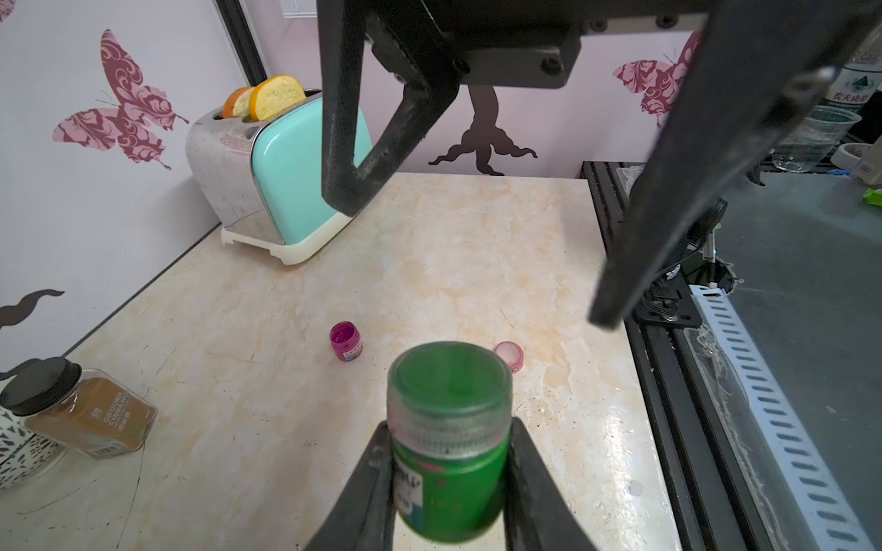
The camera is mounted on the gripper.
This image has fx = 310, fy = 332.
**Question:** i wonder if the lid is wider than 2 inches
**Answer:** No.

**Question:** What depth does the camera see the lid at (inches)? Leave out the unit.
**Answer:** 3.1

